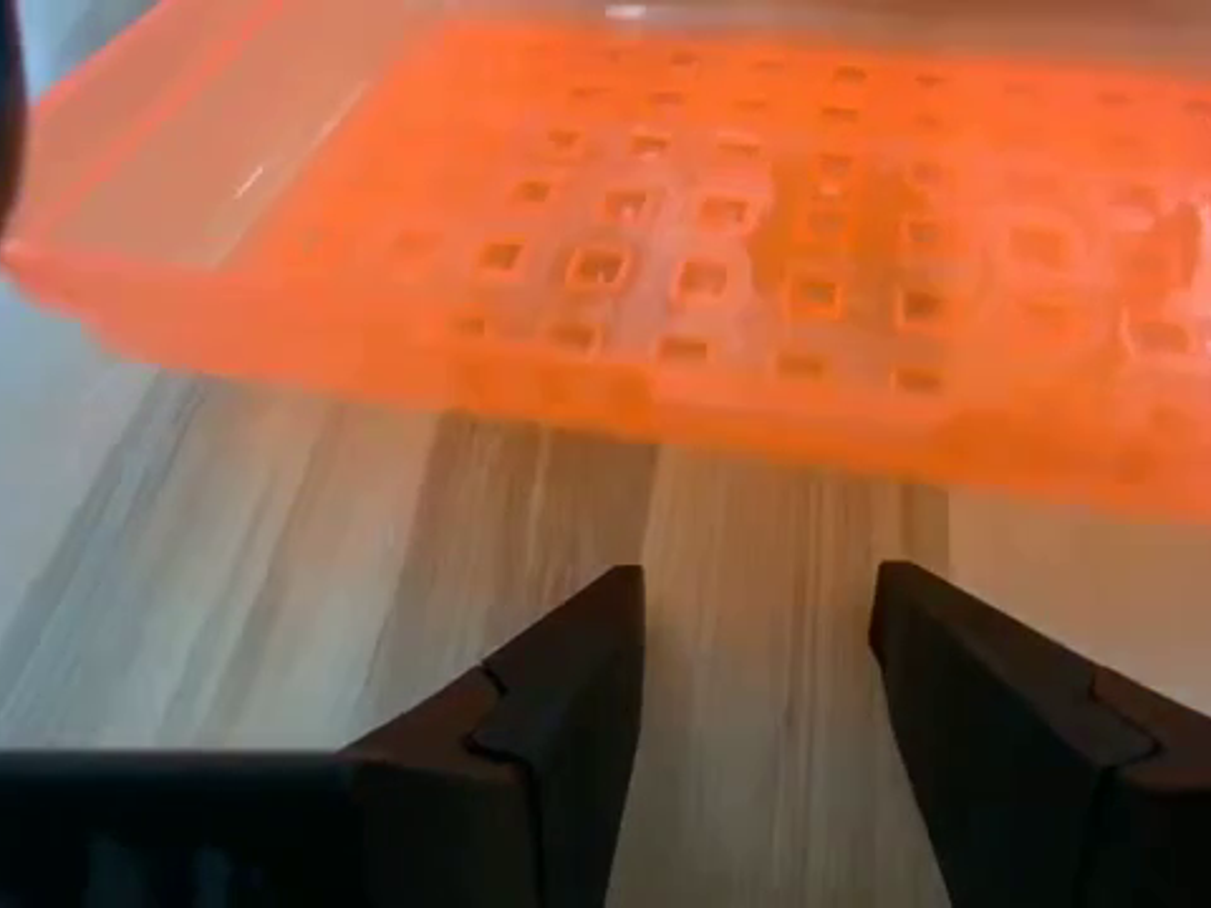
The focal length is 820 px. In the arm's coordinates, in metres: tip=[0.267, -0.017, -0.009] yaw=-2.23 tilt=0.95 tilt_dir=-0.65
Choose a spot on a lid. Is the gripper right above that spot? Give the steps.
Lid: at (788, 278)
Going straight down, the gripper lands at: (766, 614)
Error right in the image: about 0.007 m
Error up in the image: about 0.058 m
Image right, in the arm's axes = (cos(yaw), sin(yaw)) = (cos(-2.23), sin(-2.23)) = (-0.612, -0.790)
Image up, in the arm's axes = (-sin(yaw), cos(yaw)) = (0.790, -0.612)
Move = error right * image right + error up * image up = 0.007 * (-0.612, -0.790) + 0.058 * (0.790, -0.612) = (0.042, -0.041) m
New position = tip + move = (0.267, -0.017) + (0.042, -0.041) = (0.309, -0.058) m
Distance to move = sqrt(0.042^2 + (-0.041)^2) = 0.059 m
Lined up (within 0.02 m)? 0.059 >= 0.02, so no
